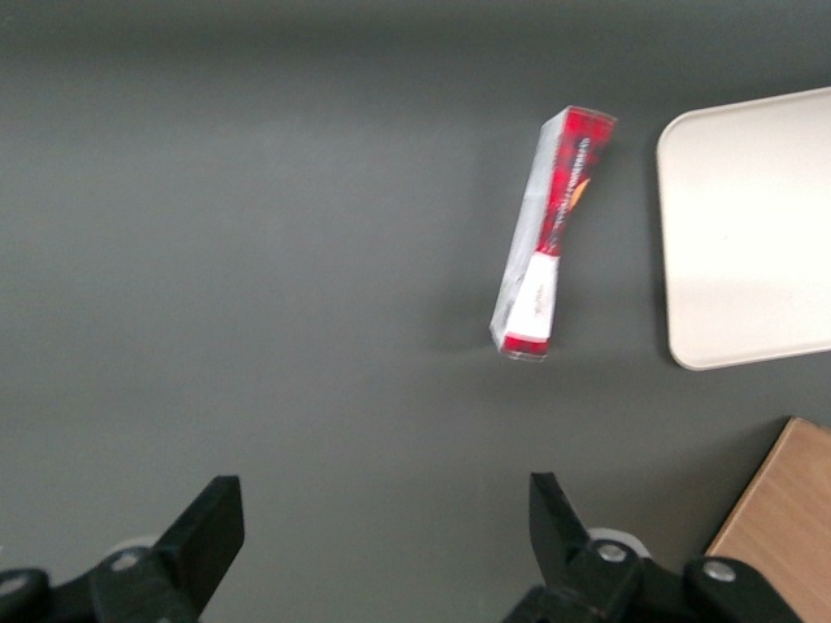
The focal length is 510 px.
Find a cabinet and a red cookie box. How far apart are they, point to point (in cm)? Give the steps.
Cabinet: pixel (779, 519), depth: about 52.0 cm
Red cookie box: pixel (547, 240), depth: about 41.4 cm
Offset across the image: about 38.3 cm
Depth offset = 52.0 - 41.4 = 10.6 cm
Straight-line distance = sqrt(offset across the image^2 + depth offset^2) = sqrt(38.3^2 + 10.6^2) = 39.7 cm
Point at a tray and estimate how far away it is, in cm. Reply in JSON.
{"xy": [748, 232], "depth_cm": 51.4}
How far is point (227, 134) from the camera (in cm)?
50.4
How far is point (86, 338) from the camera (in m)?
0.554
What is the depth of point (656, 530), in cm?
59.4
